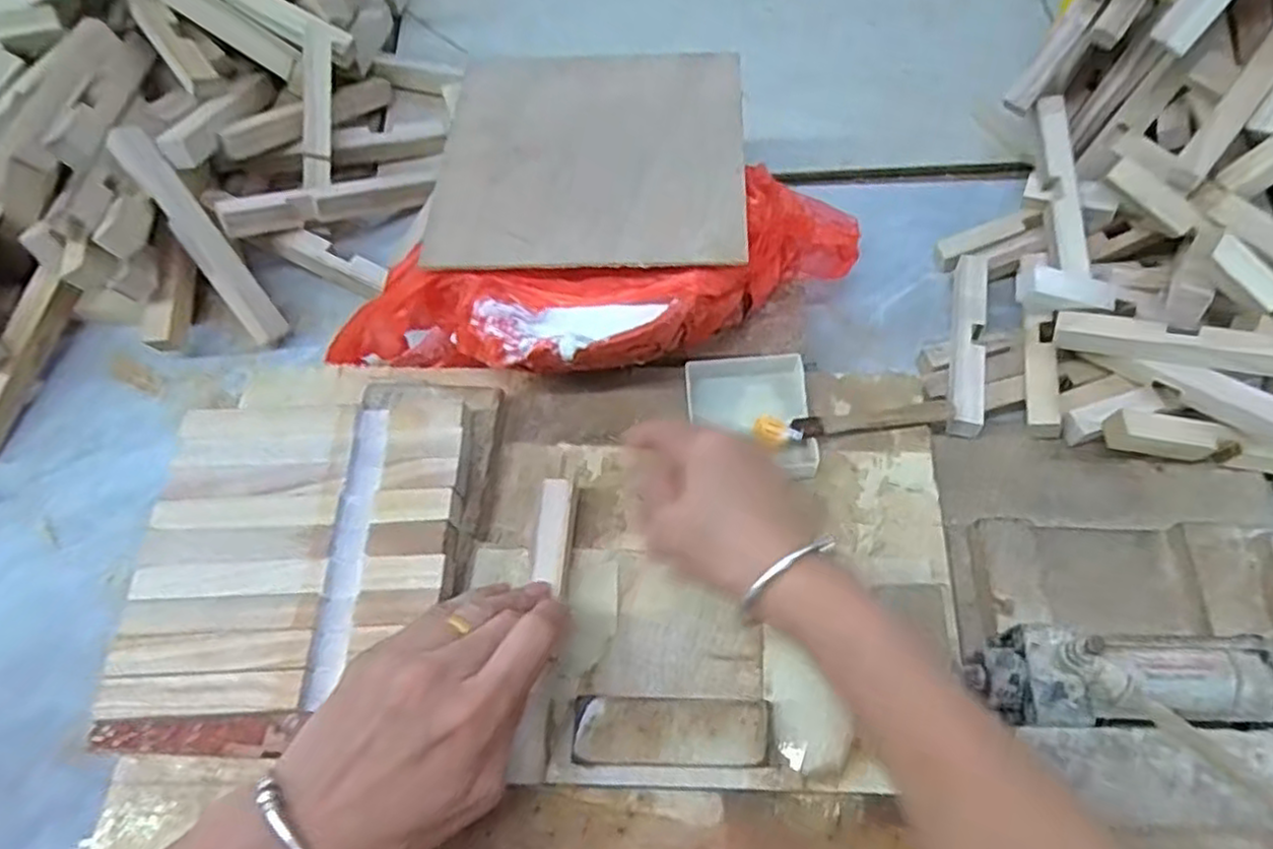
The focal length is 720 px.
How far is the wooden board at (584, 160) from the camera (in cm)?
43.4
